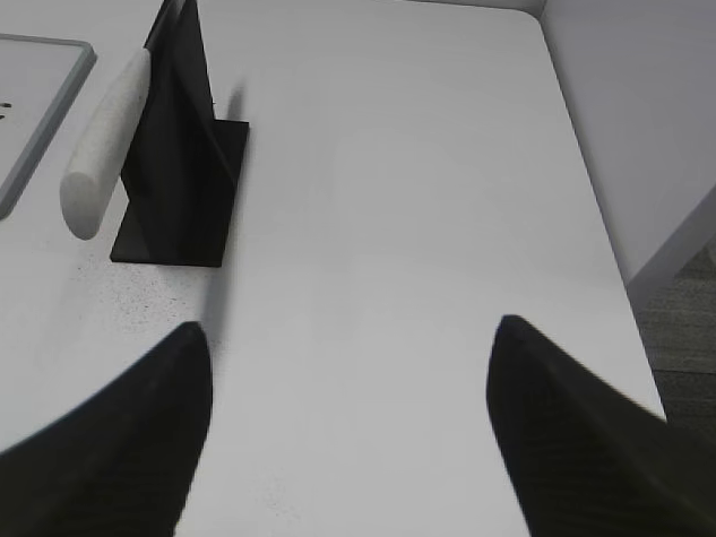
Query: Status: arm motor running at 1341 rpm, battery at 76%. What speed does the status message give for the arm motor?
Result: The arm motor is running at 1341 rpm.
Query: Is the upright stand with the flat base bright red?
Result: No, the upright stand with the flat base is black.
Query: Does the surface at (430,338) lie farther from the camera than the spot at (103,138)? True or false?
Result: True
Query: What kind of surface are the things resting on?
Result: They are resting on a plain, white, flat tabletop.
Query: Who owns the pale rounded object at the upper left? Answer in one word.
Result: Unknown
